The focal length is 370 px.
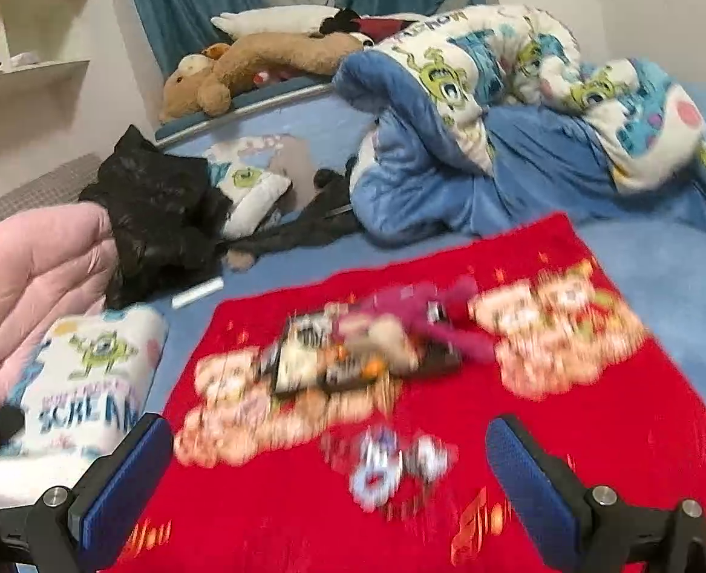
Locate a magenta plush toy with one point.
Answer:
(420,309)

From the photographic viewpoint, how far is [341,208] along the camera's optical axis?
1197mm

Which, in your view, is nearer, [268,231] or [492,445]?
[492,445]

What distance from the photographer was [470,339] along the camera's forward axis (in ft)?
1.790

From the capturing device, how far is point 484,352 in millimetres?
543

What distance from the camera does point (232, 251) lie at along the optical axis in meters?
1.148

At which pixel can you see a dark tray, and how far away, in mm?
[441,362], 561 mm

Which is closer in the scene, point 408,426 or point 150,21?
point 408,426

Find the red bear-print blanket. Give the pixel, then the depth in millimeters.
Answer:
(330, 563), 343 millimeters

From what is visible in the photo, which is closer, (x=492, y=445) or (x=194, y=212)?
(x=492, y=445)

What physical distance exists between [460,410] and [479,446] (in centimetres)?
7.2

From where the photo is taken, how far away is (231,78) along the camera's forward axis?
1.203 m

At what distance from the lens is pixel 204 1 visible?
1.433 meters

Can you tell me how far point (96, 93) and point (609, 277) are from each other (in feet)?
6.388

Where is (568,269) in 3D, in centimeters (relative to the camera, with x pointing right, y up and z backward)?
(45.7, 4.2, -69.4)

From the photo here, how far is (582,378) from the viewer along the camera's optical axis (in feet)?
1.544

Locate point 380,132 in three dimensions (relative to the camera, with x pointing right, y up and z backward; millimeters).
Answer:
(77, 417, -942)

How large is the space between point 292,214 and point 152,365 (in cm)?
84.8

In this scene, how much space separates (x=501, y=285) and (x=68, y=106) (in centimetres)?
189.9

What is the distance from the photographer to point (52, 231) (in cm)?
82.1
